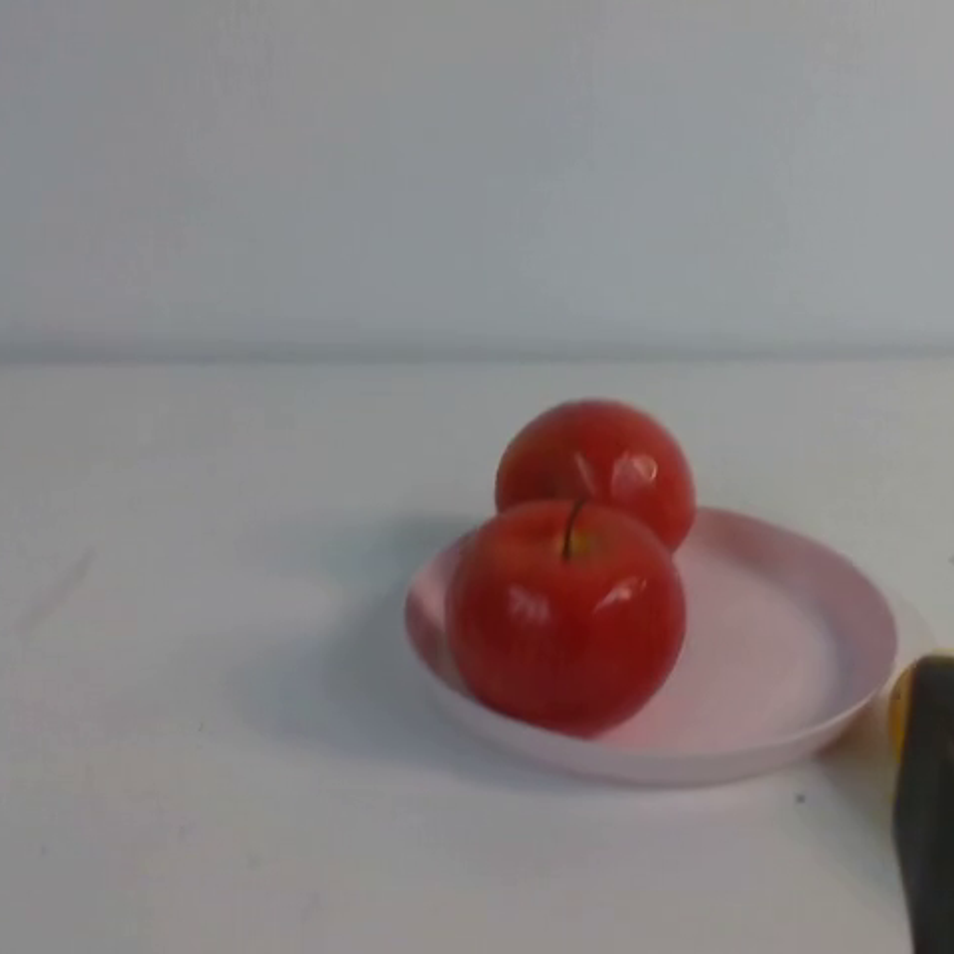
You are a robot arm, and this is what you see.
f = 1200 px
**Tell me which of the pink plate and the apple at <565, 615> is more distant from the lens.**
the pink plate

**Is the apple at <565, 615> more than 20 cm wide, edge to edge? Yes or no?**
no

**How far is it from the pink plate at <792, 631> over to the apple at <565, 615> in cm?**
13.4 cm

